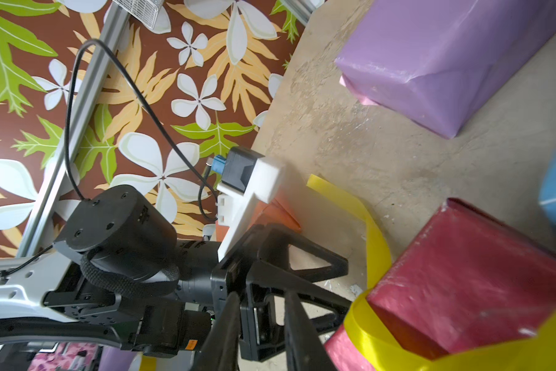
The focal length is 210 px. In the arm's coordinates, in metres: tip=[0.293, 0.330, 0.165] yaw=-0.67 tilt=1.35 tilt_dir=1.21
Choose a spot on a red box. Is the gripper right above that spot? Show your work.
Red box: at (466, 292)
Going straight down, the gripper lands at: (349, 323)
Offset right in the picture ~ 0.058 m
Offset up in the picture ~ 0.004 m
Picture right, in the arm's axes = (cos(yaw), sin(yaw)) = (cos(-0.67), sin(-0.67)) = (0.784, -0.621)
Picture up, in the arm's axes = (-sin(yaw), cos(yaw)) = (0.621, 0.784)
Move = offset right * picture right + offset up * picture up = 0.058 * (0.784, -0.621) + 0.004 * (0.621, 0.784) = (0.048, -0.033) m
Target = tip + move = (0.293, 0.330) + (0.048, -0.033) = (0.341, 0.297) m
Length of the move = sqrt(0.048**2 + (-0.033)**2) = 0.058 m
Lined up (within 0.02 m)? 0.058 >= 0.02, so no
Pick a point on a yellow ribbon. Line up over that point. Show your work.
Yellow ribbon: at (361, 316)
Going straight down, the gripper lands at: (349, 323)
Offset right in the picture ~ 0.007 m
Offset up in the picture ~ 0.002 m
Picture right, in the arm's axes = (cos(yaw), sin(yaw)) = (cos(-0.67), sin(-0.67)) = (0.784, -0.621)
Picture up, in the arm's axes = (-sin(yaw), cos(yaw)) = (0.621, 0.784)
Move = offset right * picture right + offset up * picture up = 0.007 * (0.784, -0.621) + 0.002 * (0.621, 0.784) = (0.007, -0.003) m
Target = tip + move = (0.293, 0.330) + (0.007, -0.003) = (0.300, 0.327) m
Length of the move = sqrt(0.007**2 + (-0.003)**2) = 0.008 m
Already lined up (within 0.02 m)? 0.008 < 0.02, so yes
